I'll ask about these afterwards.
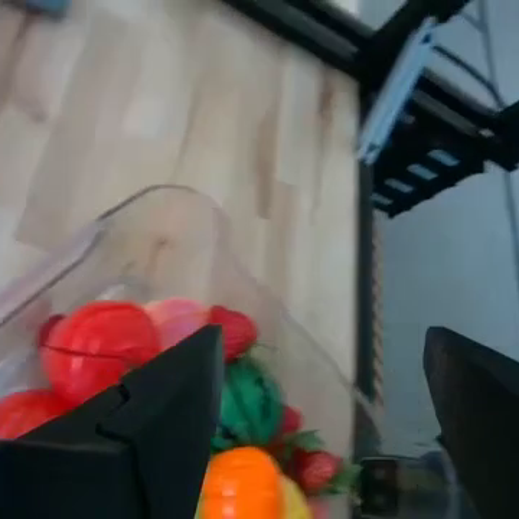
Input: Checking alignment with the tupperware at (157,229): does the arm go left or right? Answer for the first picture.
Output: Left
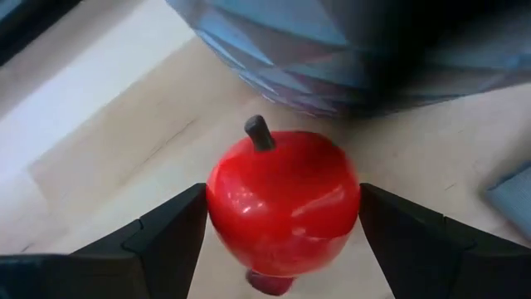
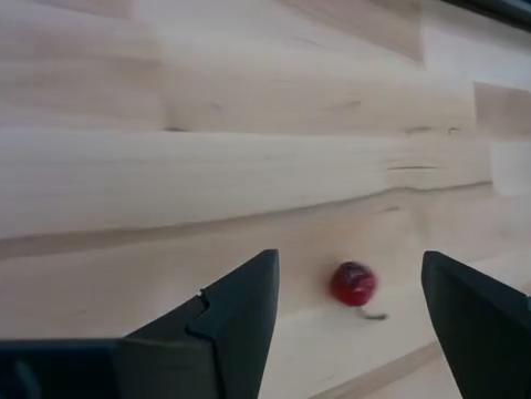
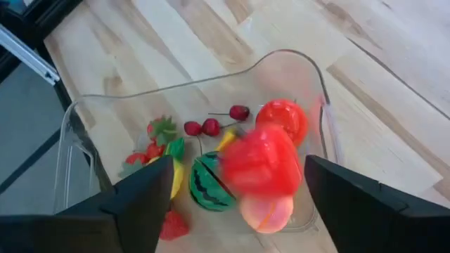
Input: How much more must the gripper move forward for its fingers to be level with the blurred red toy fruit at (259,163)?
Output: 7.2 cm
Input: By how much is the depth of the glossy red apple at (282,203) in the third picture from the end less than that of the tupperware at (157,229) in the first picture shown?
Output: 26.0 cm
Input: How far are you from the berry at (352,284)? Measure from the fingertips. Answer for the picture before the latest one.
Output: 7.3 cm
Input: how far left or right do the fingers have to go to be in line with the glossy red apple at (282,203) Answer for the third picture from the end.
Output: 0.5 cm to the left
